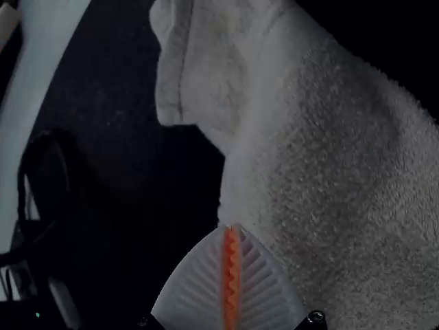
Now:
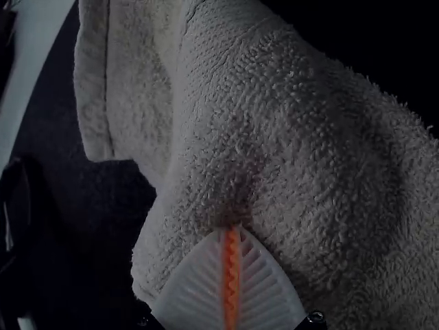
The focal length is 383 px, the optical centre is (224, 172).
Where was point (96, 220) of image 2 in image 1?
[142, 180]
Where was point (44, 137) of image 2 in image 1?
[75, 111]
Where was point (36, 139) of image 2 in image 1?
[65, 113]
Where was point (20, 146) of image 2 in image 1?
[44, 121]
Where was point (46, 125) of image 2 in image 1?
[77, 100]
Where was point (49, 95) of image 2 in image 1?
[77, 73]
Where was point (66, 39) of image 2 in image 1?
[92, 22]
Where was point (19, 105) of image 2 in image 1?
[35, 84]
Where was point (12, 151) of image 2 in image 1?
[34, 127]
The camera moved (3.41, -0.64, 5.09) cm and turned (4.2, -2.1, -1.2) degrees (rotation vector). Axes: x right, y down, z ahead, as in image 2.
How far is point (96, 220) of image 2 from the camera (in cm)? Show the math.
Match in image 1: (142, 180)
Lens distortion: too large to triangulate
Depth ≈ 25.0 cm
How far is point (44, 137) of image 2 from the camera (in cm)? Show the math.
Match in image 1: (75, 111)
Lens distortion: too large to triangulate
Depth ≈ 34.7 cm
